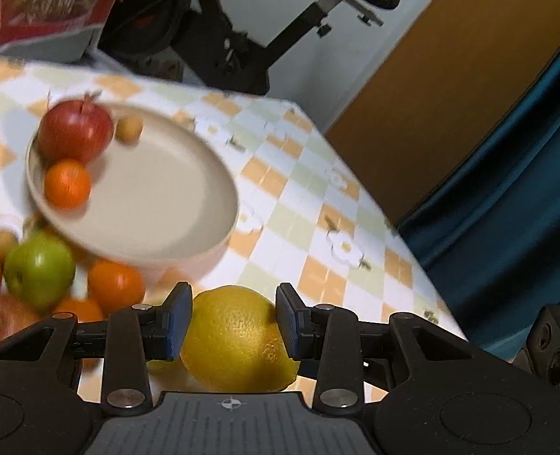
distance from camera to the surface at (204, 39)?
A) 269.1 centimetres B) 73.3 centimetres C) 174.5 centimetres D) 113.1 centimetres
D)
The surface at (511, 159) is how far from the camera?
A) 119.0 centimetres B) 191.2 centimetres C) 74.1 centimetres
C)
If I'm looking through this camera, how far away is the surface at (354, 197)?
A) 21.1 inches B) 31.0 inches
A)
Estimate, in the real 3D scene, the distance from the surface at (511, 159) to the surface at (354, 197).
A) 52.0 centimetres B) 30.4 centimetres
A)
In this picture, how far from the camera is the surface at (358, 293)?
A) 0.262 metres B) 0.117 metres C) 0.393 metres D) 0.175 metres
C)
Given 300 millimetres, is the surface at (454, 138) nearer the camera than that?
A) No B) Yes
A)
